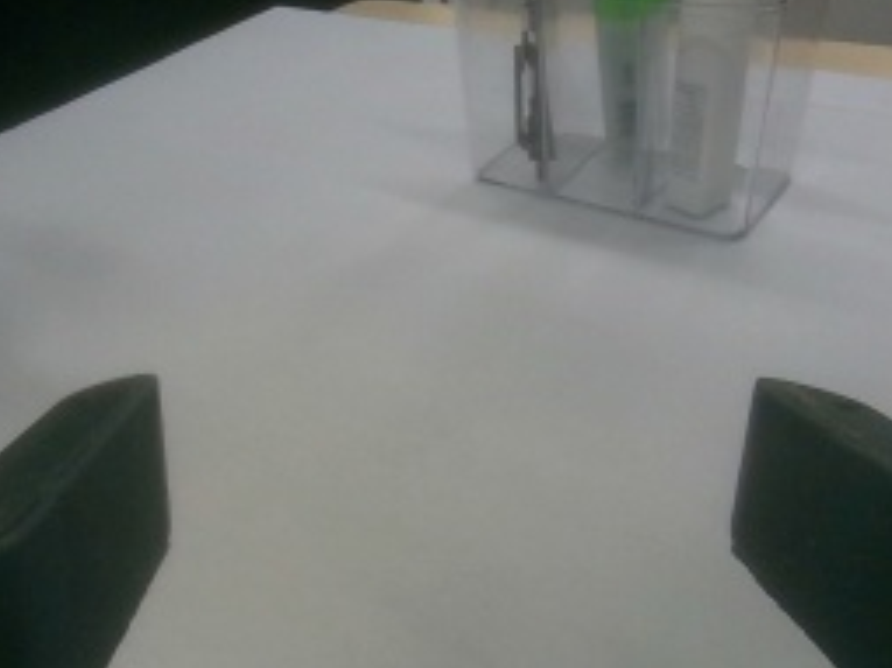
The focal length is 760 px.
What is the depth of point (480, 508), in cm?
21.8
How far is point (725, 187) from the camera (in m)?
0.283
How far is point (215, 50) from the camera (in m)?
0.577
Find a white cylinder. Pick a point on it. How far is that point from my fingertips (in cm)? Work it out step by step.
Where the fingertips would meet: at (440, 408), depth ≈ 11.2 cm
White cylinder: at (718, 1), depth ≈ 25.3 cm
Forward = object depth − fingertip depth = 25.3 − 11.2 = 14.1 cm
Right of the fingertips ≈ 10.5 cm
Down from the fingertips ≈ -12.8 cm
Total distance = √(forward² + right² + down²) = √(14.1² + 10.5² + (-12.8)²) = 21.7 cm
